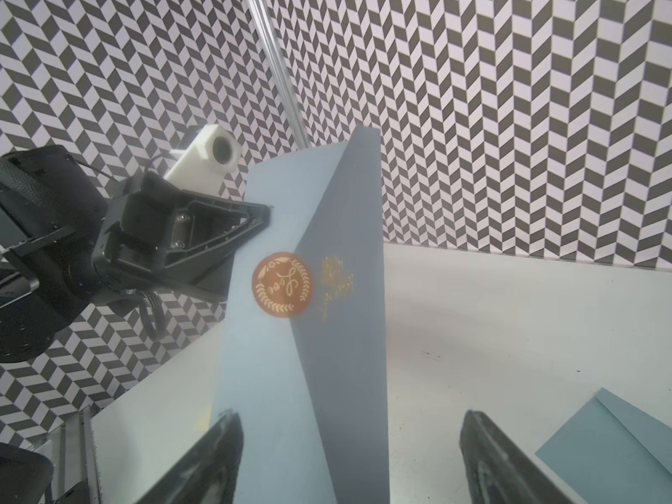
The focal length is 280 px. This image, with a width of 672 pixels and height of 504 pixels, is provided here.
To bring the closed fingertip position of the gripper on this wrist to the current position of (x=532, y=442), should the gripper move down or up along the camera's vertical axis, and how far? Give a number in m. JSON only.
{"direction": "down", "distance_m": 0.127}

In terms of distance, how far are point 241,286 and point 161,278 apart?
0.212 feet

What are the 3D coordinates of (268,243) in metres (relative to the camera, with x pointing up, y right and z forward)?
(0.004, -0.042, 0.180)

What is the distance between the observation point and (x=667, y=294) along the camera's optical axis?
1.229ft

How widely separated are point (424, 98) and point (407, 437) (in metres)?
0.521

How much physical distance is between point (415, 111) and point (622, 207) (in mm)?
356

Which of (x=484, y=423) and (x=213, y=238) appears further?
(x=213, y=238)

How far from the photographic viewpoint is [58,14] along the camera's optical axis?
0.468 meters

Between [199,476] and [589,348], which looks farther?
[589,348]

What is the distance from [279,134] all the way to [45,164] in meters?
0.603

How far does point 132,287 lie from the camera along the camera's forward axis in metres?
0.209

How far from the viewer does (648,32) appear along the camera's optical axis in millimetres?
332

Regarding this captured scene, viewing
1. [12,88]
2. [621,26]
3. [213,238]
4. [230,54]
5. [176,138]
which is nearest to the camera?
[213,238]

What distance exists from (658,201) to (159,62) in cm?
85.5

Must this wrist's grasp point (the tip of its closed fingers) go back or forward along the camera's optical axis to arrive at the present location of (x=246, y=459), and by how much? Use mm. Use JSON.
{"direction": "forward", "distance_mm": 38}

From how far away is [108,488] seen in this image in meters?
0.379

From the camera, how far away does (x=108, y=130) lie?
521mm

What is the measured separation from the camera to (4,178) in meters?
0.205

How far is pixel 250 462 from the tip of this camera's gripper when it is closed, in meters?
0.069

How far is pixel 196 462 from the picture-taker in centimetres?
6.6

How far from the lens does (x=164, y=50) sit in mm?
574

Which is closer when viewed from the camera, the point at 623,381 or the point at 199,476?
the point at 199,476

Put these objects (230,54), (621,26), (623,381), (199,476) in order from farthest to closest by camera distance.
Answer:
(230,54), (621,26), (623,381), (199,476)

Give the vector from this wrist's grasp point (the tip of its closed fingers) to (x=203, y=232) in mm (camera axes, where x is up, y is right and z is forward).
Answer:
(67, -100, 118)

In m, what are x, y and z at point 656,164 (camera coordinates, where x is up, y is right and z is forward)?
(0.107, 0.416, 0.369)

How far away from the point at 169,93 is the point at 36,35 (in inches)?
7.28

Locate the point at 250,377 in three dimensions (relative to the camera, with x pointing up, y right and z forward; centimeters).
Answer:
(-6.4, -4.6, 14.9)
